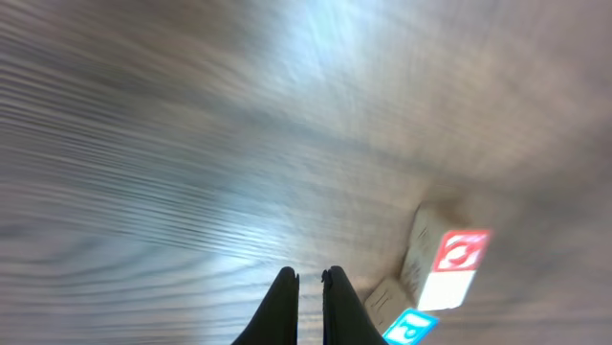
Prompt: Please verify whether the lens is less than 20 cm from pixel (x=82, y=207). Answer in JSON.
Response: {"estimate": true}

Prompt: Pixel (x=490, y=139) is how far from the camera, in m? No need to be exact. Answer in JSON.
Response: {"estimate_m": 0.19}

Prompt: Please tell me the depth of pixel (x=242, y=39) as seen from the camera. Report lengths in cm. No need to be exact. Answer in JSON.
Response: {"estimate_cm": 14}

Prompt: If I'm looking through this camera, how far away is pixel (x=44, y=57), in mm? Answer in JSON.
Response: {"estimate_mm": 129}

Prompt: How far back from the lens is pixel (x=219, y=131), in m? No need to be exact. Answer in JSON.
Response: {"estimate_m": 0.16}

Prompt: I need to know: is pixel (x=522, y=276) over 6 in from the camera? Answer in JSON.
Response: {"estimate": true}

